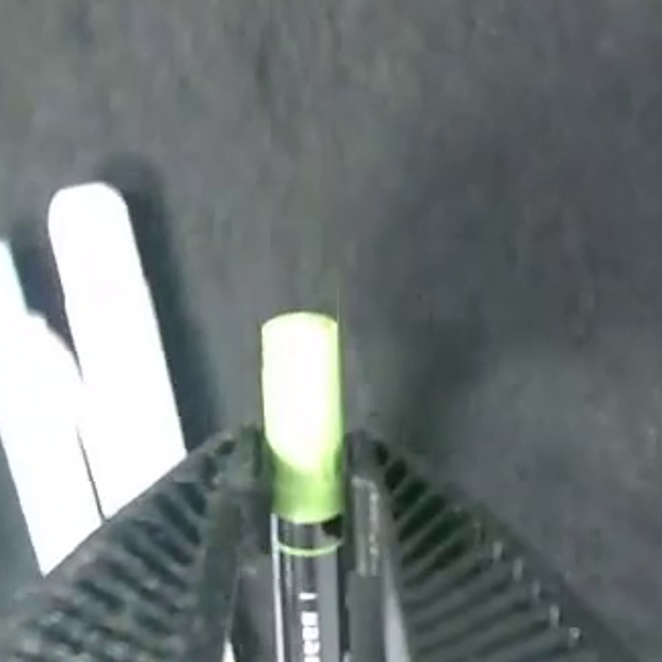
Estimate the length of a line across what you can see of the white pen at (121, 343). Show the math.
True span ≈ 1.3 cm
Opposite edges: (78, 353), (162, 335)
Span in pixels = √((162 - 78)² + (353 - 335)²) = 86 px
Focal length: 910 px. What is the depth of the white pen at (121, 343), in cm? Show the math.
Distance from the camera = focal length × true span / span in pixels = 910 × 1.3 / 86 = 13.8 cm
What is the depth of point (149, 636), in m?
0.090
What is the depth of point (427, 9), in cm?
13.4
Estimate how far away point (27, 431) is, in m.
0.146
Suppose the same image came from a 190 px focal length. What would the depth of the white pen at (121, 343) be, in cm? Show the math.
Distance from the camera = focal length × true span / span in pixels = 190 × 1.3 / 86 = 2.9 cm
